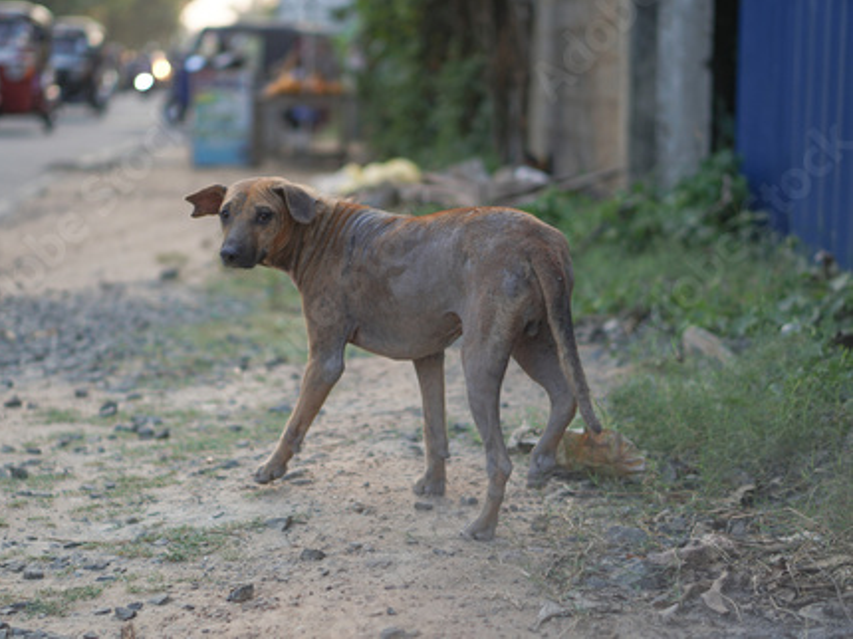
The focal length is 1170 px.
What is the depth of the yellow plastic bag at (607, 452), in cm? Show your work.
Edge pixels: (556, 458), (646, 458)
Actual span ≈ 34.8 cm
Span in the image = 646 − 556 = 90 px
Depth = focal length × actual span / span in the image = 1170 × 34.8 / 90 = 452.4 cm
